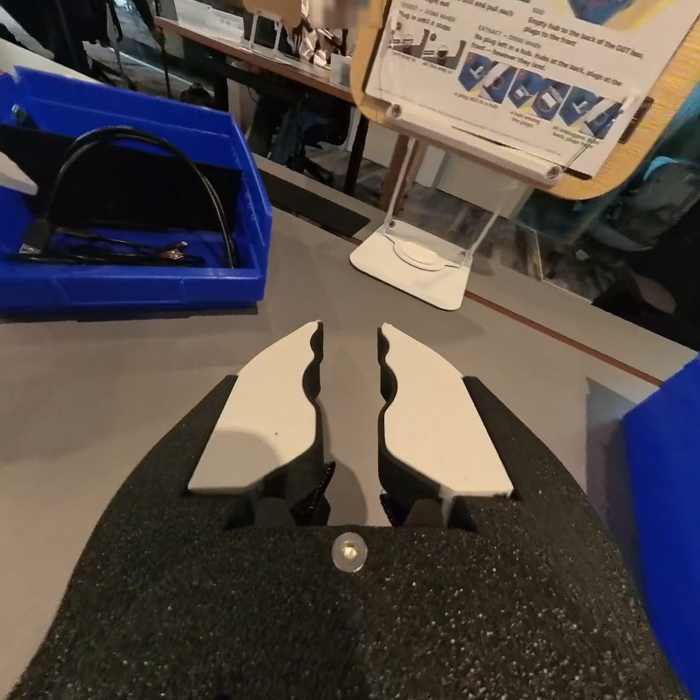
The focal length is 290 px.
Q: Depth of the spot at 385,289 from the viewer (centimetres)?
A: 38.5 centimeters
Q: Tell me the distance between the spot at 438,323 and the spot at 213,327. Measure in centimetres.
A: 25.1 centimeters
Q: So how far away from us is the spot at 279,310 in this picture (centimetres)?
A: 30.5 centimeters
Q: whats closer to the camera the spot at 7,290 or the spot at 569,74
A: the spot at 7,290
